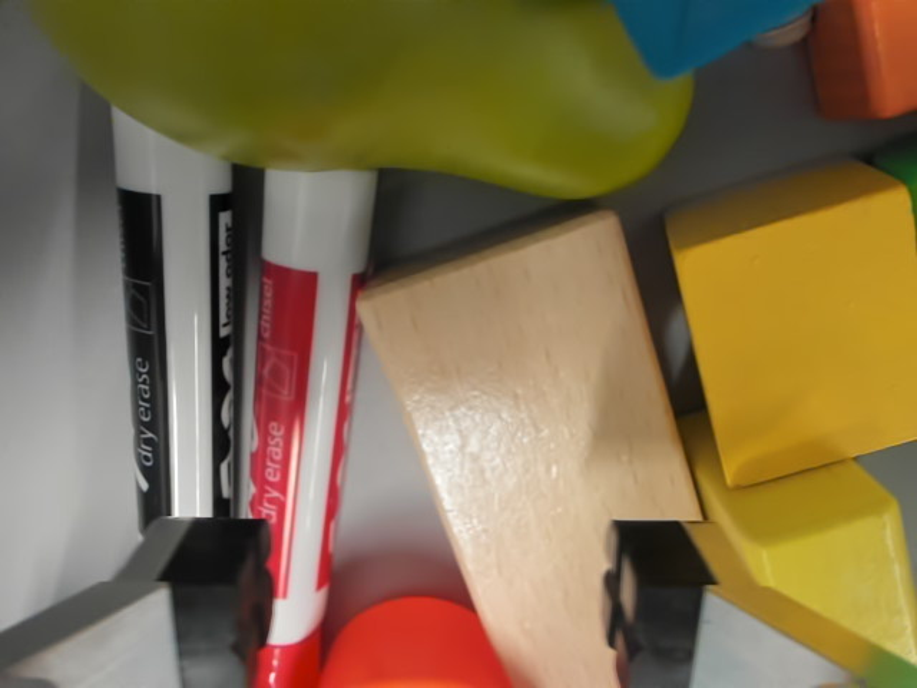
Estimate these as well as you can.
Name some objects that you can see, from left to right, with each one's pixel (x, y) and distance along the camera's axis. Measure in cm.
- red dry erase marker: [317, 224], 12.0 cm
- natural wooden block: [525, 374], 12.2 cm
- yellow wooden block: [800, 291], 10.5 cm
- yellow wooden block: [830, 539], 10.4 cm
- orange block: [864, 52], 10.7 cm

